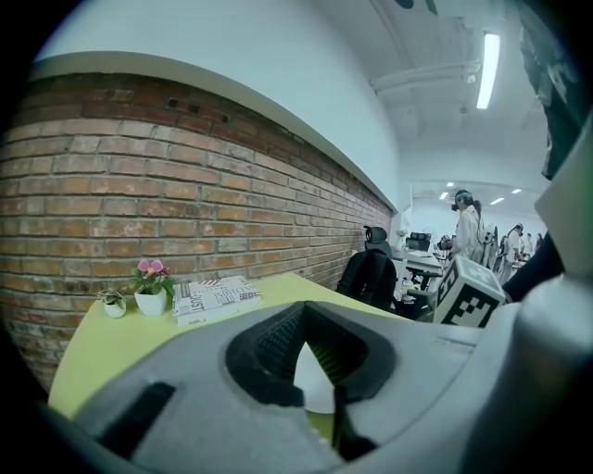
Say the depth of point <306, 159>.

Its depth is about 696 millimeters.

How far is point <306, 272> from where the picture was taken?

Approximately 802 millimeters.

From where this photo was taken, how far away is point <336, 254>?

Maybe 1033 millimeters.

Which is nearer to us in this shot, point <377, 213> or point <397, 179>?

Closer: point <377, 213>

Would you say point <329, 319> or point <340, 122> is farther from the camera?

Point <340, 122>, by depth.

